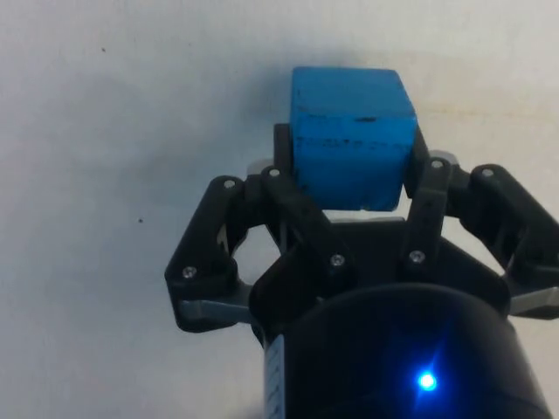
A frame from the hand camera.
Operator: Can you tell how far pixel (500,132) is from the camera? Reply in plain English.
Robot: Pixel (500,132) is at a depth of 32cm.
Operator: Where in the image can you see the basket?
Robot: I can't tell, because I don't see any basket.
Operator: Is a blue cube visible? True or false?
Robot: true
